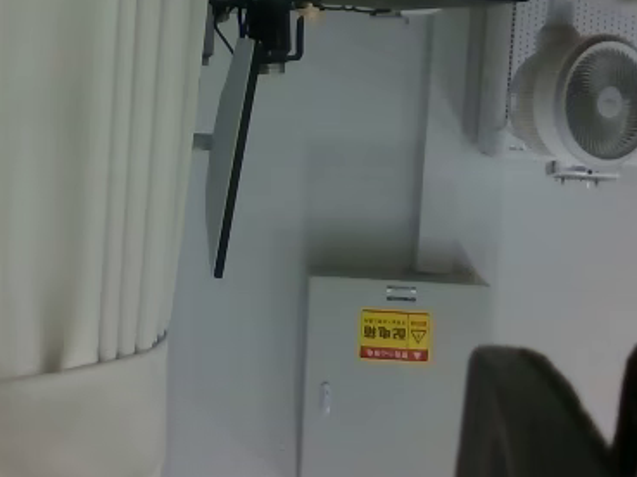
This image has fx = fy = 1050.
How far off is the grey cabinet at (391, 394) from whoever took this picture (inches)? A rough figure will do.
I'd estimate 129 inches.
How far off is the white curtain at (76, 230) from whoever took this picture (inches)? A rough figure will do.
I'd estimate 29 inches.
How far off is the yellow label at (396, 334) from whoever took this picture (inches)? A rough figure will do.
I'd estimate 129 inches.
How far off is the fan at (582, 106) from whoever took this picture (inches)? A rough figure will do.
I'd estimate 112 inches.
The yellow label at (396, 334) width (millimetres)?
Something like 219 millimetres.
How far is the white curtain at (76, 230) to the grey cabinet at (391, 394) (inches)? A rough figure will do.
About 109 inches, straight-line.
